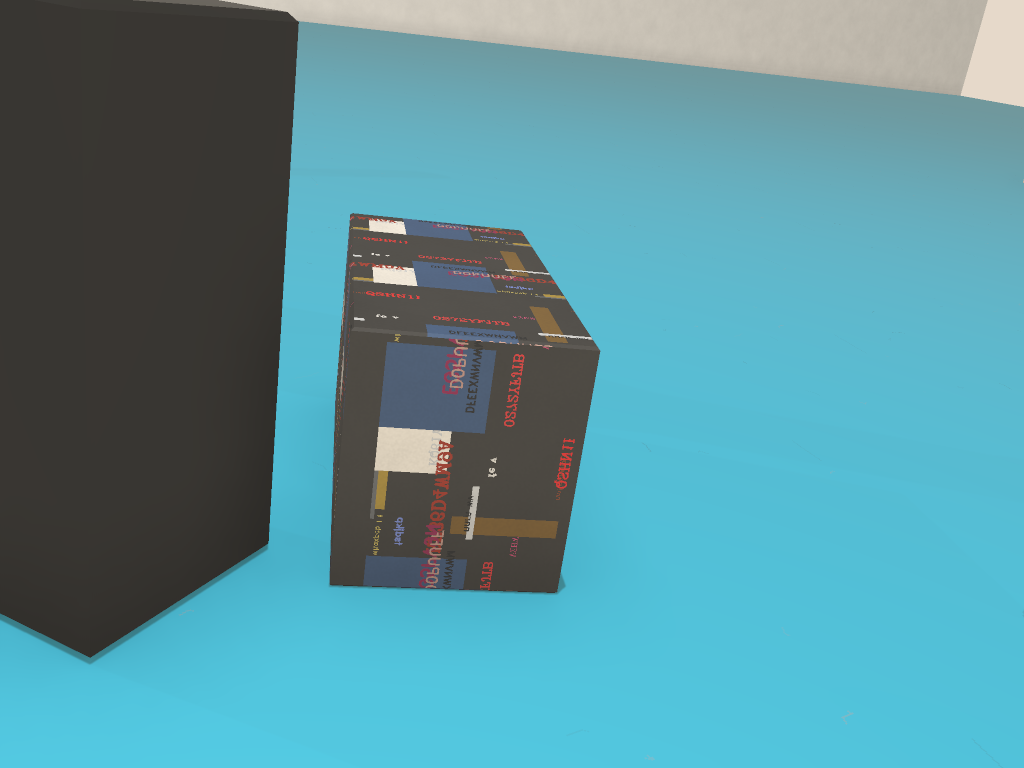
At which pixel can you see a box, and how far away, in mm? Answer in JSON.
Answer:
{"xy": [455, 410], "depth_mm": 268}

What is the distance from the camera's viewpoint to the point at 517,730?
0.24 metres

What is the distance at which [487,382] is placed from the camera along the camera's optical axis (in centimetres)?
26.6

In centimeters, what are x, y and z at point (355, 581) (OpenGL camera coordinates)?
(-4.4, -5.5, -28.3)

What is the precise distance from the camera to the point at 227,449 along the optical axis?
0.867 feet

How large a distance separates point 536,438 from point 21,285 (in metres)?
0.13

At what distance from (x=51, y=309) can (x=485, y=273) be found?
0.14 m

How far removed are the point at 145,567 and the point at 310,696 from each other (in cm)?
5.2

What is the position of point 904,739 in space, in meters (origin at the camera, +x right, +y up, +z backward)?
(0.099, -0.089, -0.254)

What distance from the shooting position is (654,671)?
266 millimetres

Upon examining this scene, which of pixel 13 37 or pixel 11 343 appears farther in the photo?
pixel 11 343

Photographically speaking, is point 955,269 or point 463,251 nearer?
point 463,251

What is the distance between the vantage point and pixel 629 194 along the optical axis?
0.95 meters

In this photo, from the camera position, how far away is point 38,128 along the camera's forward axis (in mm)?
199

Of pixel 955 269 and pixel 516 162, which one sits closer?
pixel 955 269

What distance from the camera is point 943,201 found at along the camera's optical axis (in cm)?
120.7

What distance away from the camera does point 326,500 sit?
327mm

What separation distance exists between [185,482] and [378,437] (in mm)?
50
